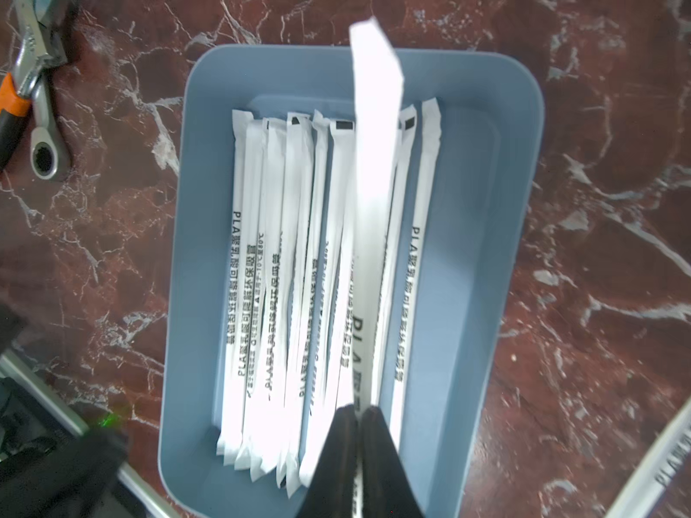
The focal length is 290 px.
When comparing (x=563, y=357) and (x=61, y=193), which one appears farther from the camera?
(x=61, y=193)

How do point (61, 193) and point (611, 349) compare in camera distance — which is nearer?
point (611, 349)

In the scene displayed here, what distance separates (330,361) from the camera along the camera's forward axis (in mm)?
189

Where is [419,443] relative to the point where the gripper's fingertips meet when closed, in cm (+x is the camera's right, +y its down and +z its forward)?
(4.3, 6.0, 8.9)

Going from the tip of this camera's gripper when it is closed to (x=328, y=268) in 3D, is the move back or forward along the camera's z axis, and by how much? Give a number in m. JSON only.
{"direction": "forward", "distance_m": 0.086}

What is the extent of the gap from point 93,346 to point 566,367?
359 mm

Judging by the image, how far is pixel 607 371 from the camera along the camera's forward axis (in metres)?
0.157

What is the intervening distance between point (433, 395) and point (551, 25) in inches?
8.17

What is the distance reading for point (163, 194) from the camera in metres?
0.227

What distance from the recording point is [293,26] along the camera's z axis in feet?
0.622

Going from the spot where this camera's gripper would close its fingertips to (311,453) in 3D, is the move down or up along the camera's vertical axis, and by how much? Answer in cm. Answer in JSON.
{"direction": "down", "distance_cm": 7.3}

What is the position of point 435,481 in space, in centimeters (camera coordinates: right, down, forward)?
(5.8, 13.3, 18.5)

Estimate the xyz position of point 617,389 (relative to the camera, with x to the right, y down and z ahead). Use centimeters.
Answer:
(15.2, 6.8, 15.6)

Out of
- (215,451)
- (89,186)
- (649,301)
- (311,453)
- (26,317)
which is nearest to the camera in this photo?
(649,301)

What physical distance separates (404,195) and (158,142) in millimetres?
190

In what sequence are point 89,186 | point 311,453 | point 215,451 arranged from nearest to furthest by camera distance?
point 311,453 < point 215,451 < point 89,186

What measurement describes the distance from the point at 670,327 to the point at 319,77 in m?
0.225

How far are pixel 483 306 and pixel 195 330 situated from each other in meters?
0.191

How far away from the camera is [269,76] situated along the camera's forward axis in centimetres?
16.5

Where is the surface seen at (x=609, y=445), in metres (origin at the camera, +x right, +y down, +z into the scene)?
(0.150, 0.098, 0.159)

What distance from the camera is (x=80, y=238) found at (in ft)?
0.836

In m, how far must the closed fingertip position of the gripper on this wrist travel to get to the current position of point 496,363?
0.115

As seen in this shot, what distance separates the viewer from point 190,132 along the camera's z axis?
0.187m

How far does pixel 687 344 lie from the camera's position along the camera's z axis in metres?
0.145

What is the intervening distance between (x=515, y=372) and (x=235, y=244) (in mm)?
194

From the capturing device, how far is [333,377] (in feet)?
0.622

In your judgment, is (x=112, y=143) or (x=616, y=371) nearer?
(x=616, y=371)
